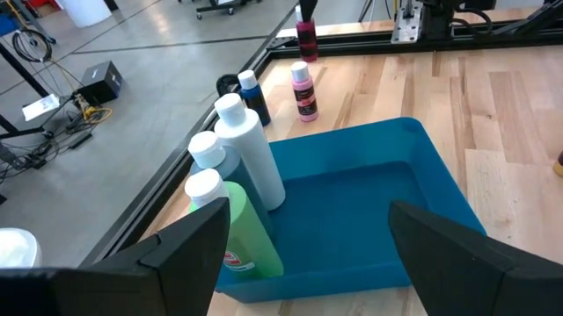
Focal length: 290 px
Of the statements the white cap near (206, 149) is nearer or the magenta bottle near (303, 88) is nearer, regarding closeness to the lens, which one holds?
Options: the magenta bottle is nearer | the white cap is nearer
Answer: the white cap is nearer
Judging sizes from this photo as if everything were the same distance away, would you overestimate or underestimate the size of the green bottle near (252, 262) relative to the magenta bottle near (303, 88)?
Options: overestimate | underestimate
Answer: overestimate
